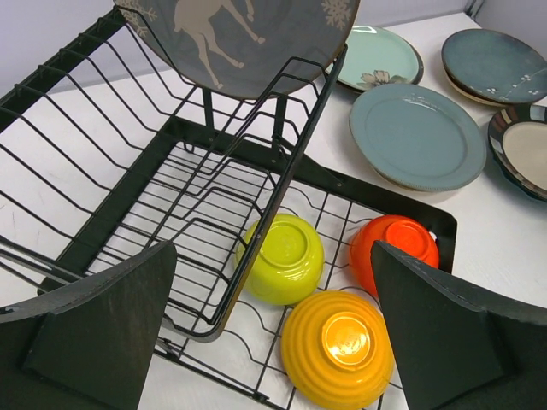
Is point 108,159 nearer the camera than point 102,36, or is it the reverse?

Point 102,36.

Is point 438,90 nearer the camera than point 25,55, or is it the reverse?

Point 25,55.

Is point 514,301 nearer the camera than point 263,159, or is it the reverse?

Point 514,301.

